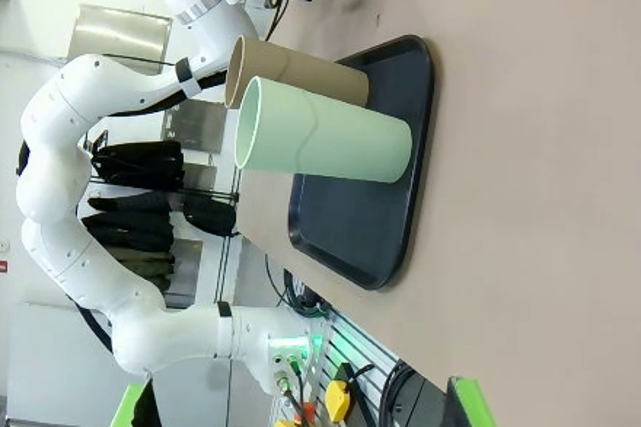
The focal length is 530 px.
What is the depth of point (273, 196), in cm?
93.5
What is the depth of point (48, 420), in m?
4.236
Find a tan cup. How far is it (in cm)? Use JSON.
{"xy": [254, 57], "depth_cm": 54.5}
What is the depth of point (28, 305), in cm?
409.2
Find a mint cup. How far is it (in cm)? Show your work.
Location: (293, 130)
Opposite edges: (320, 174), (328, 97)
Size in pixels = sqrt((328 - 320)^2 + (174 - 97)^2) = 77 px
Actual size ≈ 7.2 cm
Distance = focal length * actual size / size in pixels = 530 * 7.2 / 77 = 49.6 cm
